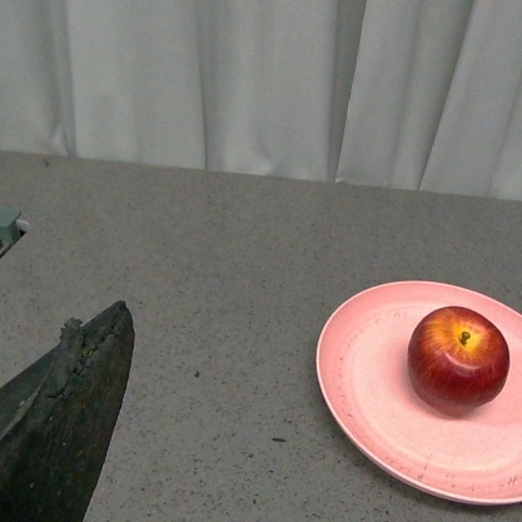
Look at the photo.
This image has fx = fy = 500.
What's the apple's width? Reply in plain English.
7.9 cm wide.

